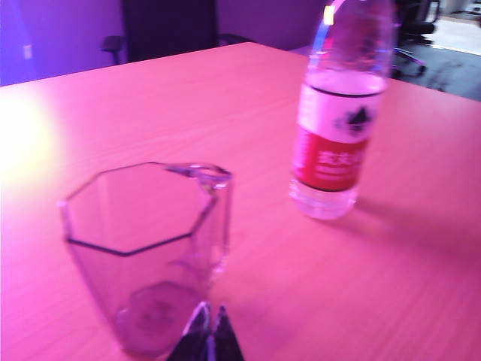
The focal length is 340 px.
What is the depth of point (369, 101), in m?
0.264
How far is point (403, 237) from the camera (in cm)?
31.8
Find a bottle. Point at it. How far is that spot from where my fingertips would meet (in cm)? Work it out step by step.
Where the fingertips would meet: at (213, 318), depth ≈ 9.5 cm
Bottle: at (349, 58), depth ≈ 24.8 cm
Ahead = object depth − fingertip depth = 24.8 − 9.5 = 15.3 cm
Right of the fingertips ≈ 8.4 cm
Down from the fingertips ≈ -12.7 cm
Total distance = √(ahead² + right² + down²) = √(15.3² + 8.4² + (-12.7)²) = 21.6 cm
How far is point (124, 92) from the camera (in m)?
0.613
